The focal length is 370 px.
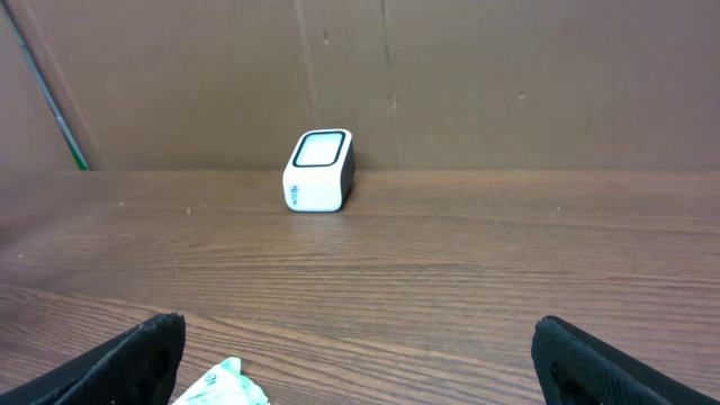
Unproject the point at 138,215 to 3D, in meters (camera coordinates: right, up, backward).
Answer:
(-0.374, -0.025, -0.622)

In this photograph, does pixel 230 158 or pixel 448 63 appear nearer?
pixel 448 63

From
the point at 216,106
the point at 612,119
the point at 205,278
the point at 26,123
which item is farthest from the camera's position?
the point at 26,123

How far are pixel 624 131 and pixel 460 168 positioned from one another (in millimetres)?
235

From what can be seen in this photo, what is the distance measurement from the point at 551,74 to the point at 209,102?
1.991 feet

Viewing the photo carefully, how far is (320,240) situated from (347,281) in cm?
9.8

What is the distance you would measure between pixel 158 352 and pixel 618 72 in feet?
1.976

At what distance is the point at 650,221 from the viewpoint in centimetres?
41.6

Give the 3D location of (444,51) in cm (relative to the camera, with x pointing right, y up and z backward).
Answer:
(13.1, 22.3, -54.2)

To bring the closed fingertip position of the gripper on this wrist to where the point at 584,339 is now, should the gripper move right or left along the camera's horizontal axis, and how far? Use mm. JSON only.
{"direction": "right", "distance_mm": 48}

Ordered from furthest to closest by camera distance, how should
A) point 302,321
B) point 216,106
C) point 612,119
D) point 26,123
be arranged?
point 26,123 → point 216,106 → point 612,119 → point 302,321

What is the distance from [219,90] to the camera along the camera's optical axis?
2.310ft

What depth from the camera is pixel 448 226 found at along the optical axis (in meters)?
0.463

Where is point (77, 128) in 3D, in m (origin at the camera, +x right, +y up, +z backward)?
(-0.695, 0.179, -0.898)

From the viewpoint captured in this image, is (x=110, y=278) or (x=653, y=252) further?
(x=110, y=278)

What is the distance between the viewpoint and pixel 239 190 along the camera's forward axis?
0.661 metres

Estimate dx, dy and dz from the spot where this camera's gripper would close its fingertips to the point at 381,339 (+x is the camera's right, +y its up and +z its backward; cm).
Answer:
(2.2, -8.5, -22.1)

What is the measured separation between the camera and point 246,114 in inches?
27.88

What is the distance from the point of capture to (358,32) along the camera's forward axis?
1.865 ft

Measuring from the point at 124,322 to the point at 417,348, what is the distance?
30.6 centimetres

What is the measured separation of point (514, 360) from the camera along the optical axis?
0.918 feet

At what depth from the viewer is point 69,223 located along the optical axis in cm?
63.3

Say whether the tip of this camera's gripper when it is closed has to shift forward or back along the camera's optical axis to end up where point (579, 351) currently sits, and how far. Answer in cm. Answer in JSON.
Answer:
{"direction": "back", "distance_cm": 1.9}

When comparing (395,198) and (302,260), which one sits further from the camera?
(395,198)

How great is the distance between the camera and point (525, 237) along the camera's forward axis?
0.419 meters

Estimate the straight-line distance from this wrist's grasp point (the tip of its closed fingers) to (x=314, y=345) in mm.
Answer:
246

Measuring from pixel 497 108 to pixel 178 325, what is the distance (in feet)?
1.833
